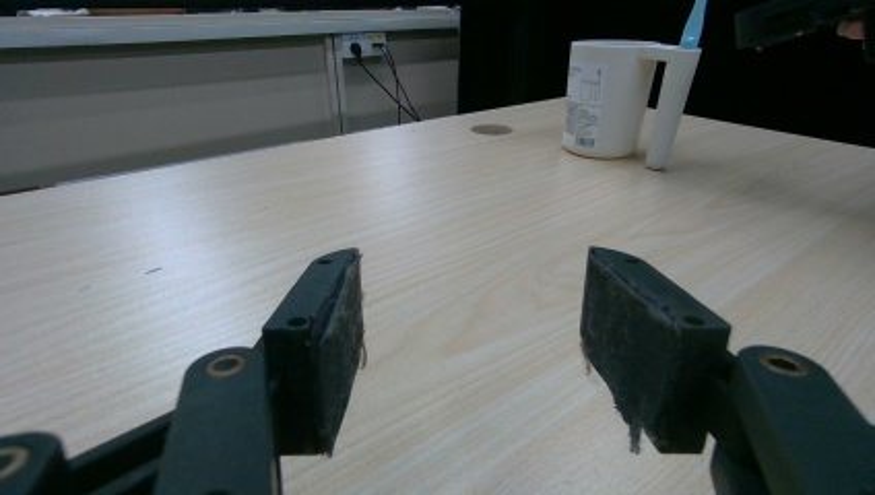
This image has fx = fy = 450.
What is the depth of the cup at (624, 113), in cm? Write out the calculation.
True size ≈ 9.8 cm
Opposite edges: (617, 158), (637, 42)
Size in the image = √((637 − 617)² + (158 − 42)²) = 118 px
Distance = focal length × true size ÷ size in the image = 450 × 9.8 ÷ 118 = 37.4 cm
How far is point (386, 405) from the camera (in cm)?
16.6
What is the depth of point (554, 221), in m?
0.301
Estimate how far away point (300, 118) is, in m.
1.575
